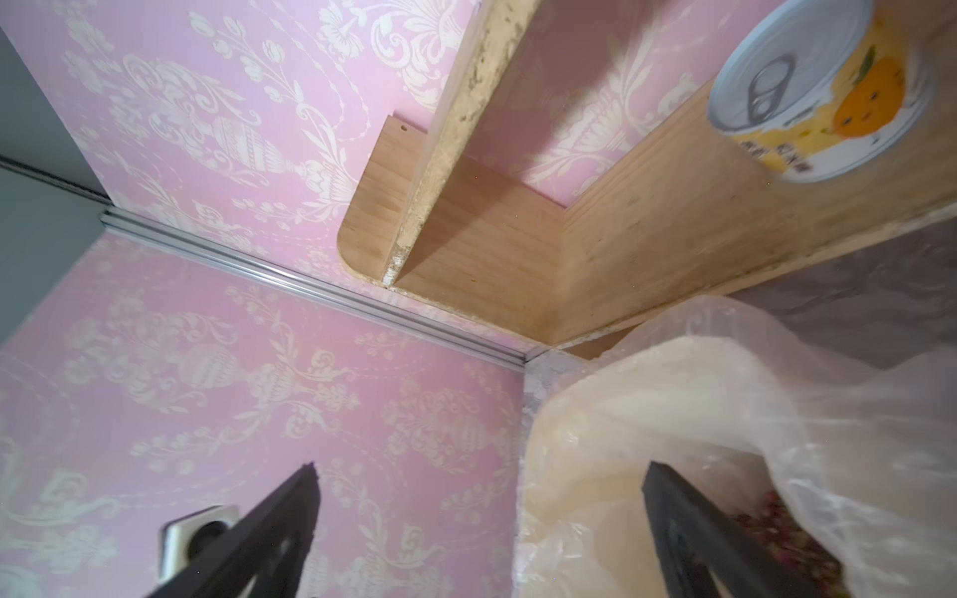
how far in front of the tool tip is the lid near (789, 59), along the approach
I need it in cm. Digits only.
15.0
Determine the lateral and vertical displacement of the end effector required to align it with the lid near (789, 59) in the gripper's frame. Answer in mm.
right by 163 and up by 112
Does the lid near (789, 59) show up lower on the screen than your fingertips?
no
